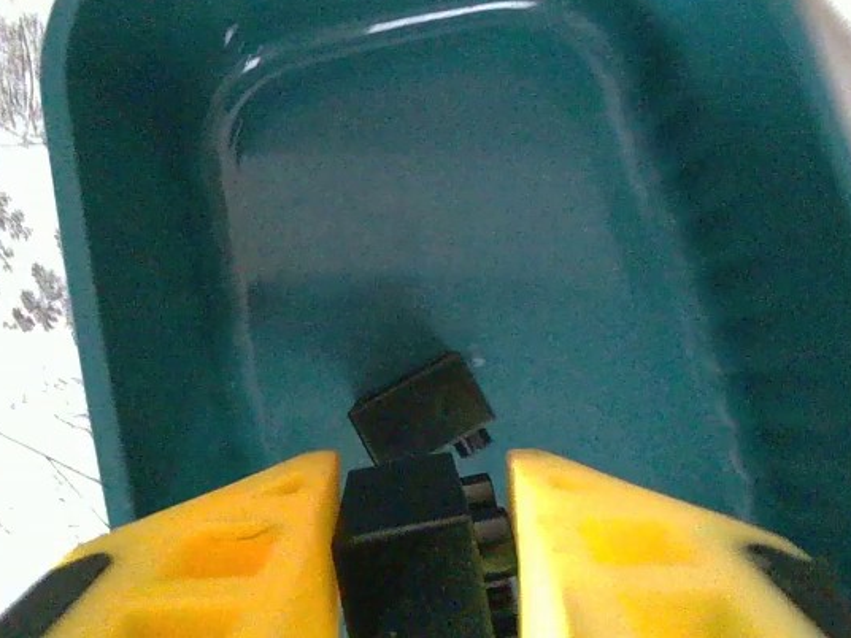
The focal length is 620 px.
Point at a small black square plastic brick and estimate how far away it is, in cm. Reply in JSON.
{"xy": [432, 408], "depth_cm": 14.8}
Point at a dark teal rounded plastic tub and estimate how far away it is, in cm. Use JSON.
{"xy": [375, 126], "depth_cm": 19.3}
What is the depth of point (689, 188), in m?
0.180
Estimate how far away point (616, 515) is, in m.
0.071
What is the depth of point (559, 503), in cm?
7.3
